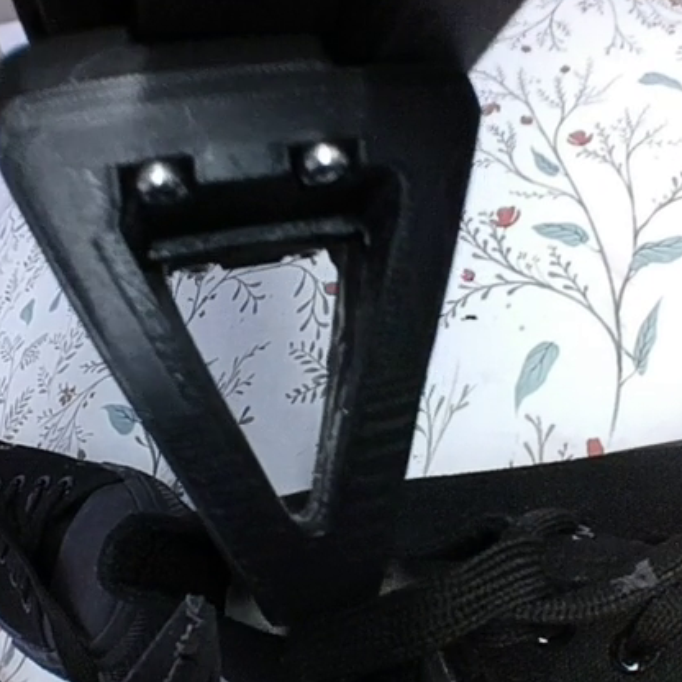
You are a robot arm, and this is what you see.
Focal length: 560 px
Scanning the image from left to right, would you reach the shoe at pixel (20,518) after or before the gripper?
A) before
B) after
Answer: A)
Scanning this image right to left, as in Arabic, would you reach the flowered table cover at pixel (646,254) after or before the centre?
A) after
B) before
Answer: B)
